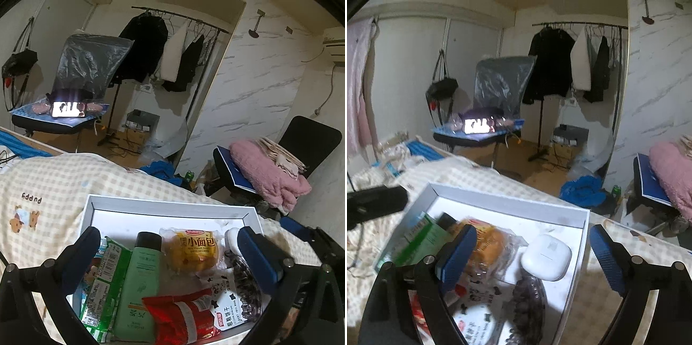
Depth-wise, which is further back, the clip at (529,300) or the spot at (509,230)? The spot at (509,230), it's more distant.
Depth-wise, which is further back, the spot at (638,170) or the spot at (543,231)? The spot at (638,170), it's more distant.
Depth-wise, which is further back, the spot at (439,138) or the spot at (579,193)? The spot at (579,193), it's more distant.
